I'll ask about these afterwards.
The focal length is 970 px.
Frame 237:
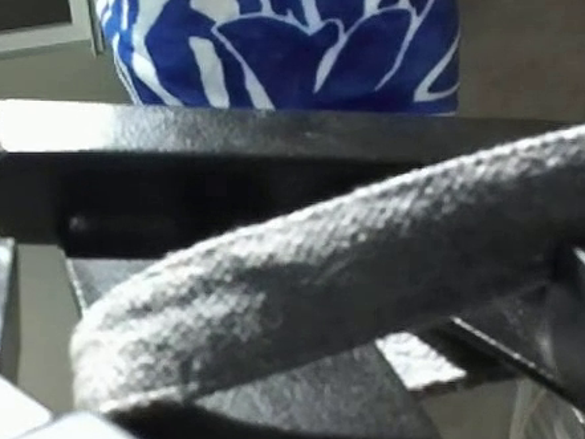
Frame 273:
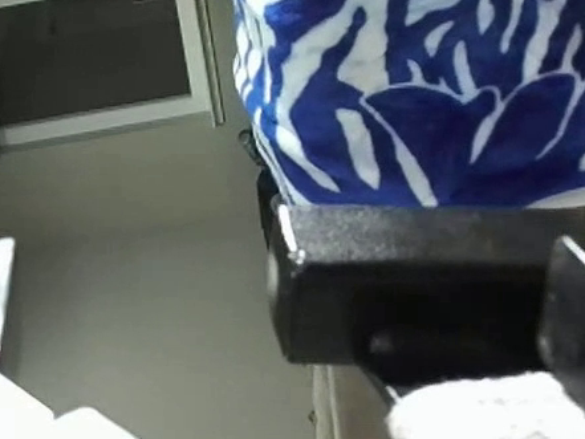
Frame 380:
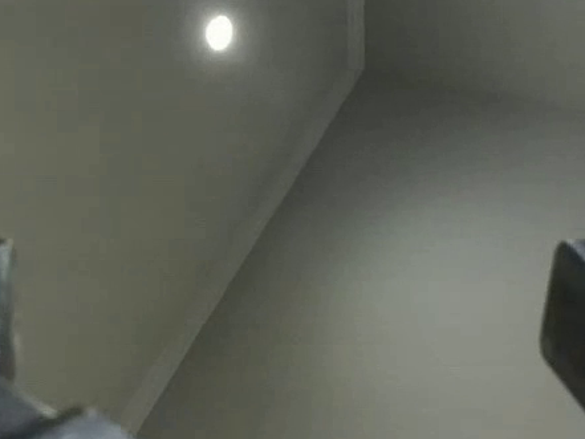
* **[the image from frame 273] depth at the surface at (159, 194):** 470.1 centimeters
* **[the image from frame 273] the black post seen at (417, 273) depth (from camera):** 19.7 centimeters
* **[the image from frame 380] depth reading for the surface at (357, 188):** 441.3 centimeters
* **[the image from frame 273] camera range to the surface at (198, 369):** 405.1 centimeters
